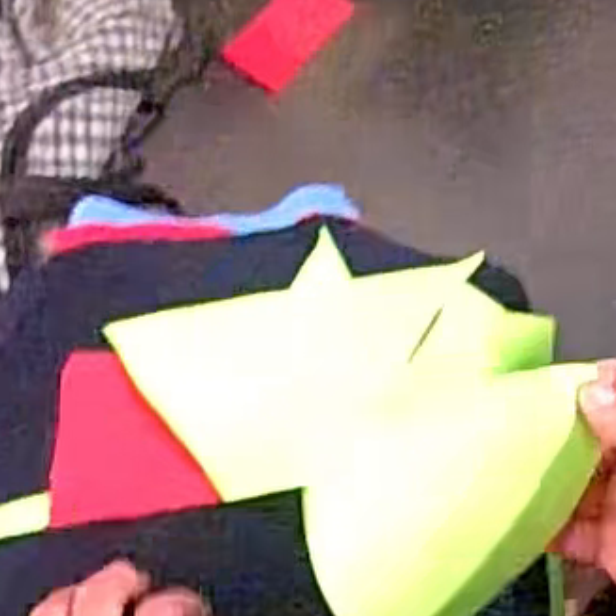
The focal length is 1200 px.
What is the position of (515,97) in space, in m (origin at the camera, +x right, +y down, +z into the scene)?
(0.196, -0.199, 1.125)

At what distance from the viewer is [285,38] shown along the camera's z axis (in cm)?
115.6

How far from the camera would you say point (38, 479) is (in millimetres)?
594

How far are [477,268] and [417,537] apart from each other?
16.3 centimetres

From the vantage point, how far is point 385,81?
1.147m

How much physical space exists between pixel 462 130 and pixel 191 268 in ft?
1.846

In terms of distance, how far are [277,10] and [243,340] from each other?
613mm

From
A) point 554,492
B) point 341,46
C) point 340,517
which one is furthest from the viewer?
point 341,46

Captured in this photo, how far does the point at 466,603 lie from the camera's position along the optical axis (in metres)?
0.472

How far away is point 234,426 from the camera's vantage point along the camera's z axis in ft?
1.953

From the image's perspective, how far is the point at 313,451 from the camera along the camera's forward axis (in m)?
0.590

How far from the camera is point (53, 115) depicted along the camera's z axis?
95.4cm

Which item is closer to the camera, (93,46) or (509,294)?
(509,294)

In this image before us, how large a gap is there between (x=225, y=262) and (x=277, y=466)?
0.381 ft

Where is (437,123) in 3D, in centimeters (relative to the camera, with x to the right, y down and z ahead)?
(12.4, -17.6, 114.2)

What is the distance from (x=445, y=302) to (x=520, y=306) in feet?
0.159

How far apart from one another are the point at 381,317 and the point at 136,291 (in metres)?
0.129

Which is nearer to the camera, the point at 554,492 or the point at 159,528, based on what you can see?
the point at 554,492

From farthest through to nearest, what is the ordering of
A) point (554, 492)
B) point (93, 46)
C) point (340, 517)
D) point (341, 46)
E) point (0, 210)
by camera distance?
point (341, 46)
point (93, 46)
point (0, 210)
point (340, 517)
point (554, 492)

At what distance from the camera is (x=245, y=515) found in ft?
1.916

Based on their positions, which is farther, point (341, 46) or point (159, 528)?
point (341, 46)

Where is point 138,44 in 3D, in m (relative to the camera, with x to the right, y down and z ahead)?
(-0.143, -0.223, 1.029)

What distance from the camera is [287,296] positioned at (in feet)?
2.067
